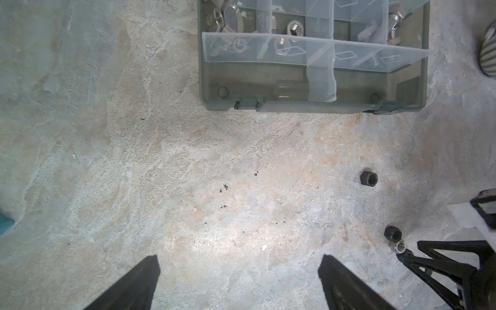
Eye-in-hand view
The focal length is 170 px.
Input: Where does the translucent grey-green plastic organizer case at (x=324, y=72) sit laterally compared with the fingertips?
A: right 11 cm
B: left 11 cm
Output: A
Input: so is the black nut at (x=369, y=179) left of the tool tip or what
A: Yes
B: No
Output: B
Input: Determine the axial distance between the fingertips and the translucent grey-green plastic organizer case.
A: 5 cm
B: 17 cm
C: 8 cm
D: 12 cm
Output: B
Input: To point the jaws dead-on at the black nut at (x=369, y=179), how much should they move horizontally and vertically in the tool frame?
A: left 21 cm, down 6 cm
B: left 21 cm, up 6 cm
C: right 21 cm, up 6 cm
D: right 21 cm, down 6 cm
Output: D
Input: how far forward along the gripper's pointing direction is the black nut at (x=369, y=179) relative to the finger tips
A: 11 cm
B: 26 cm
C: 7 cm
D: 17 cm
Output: D
